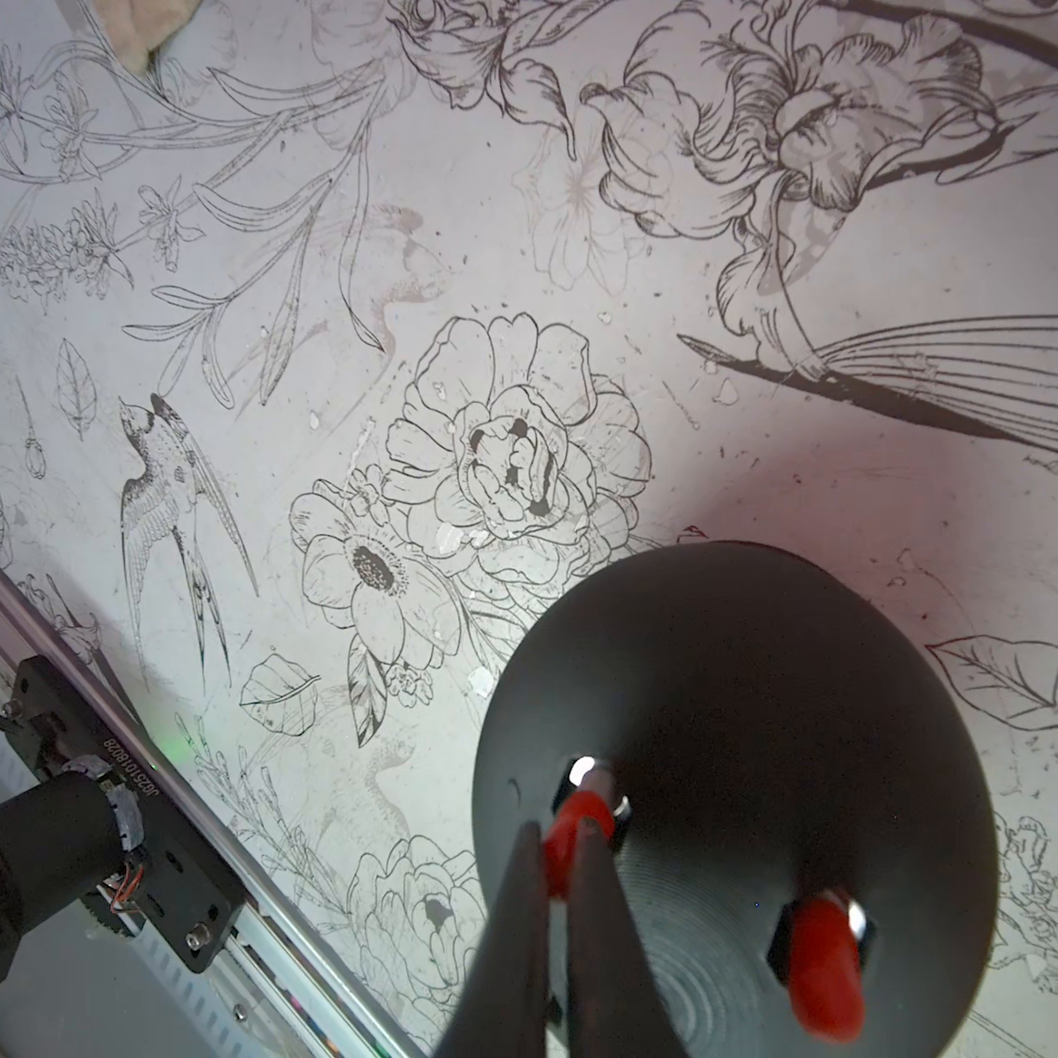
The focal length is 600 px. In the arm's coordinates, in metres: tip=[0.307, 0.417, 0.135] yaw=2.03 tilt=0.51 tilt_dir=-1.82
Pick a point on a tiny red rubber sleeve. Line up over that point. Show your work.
Tiny red rubber sleeve: at (826, 994)
Going straight down, the gripper lands at: (586, 810)
Gap right in the image ~ 0.039 m
Gap up in the image ~ -0.011 m
Image right, in the arm's axes = (cos(yaw), sin(yaw)) = (cos(2.03), sin(2.03)) = (-0.443, 0.896)
Image up, in the arm's axes = (-sin(yaw), cos(yaw)) = (-0.896, -0.443)
Move = gap right * image right + gap up * image up = 0.039 * (-0.443, 0.896) + (-0.011) * (-0.896, -0.443) = (-0.007, 0.040) m
Target = tip + move = (0.307, 0.417) + (-0.007, 0.040) = (0.300, 0.457) m
Length of the move = sqrt((-0.007)**2 + 0.040**2) = 0.041 m
Lined up before the move (within 0.02 m)? 0.041 >= 0.02, so no
